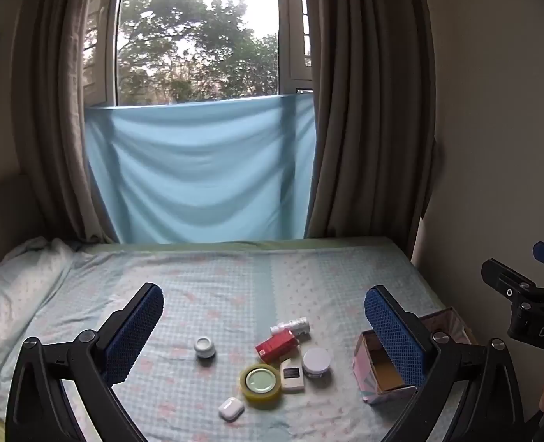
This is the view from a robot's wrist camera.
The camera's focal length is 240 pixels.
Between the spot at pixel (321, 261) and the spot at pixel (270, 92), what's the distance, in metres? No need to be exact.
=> It's about 0.80 metres.
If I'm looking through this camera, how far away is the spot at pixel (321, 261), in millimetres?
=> 915 millimetres or so.
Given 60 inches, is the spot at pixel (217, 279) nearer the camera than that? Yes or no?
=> yes
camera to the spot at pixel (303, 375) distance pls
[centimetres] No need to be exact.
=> Estimated at 51 centimetres.
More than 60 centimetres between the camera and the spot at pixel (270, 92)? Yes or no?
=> yes
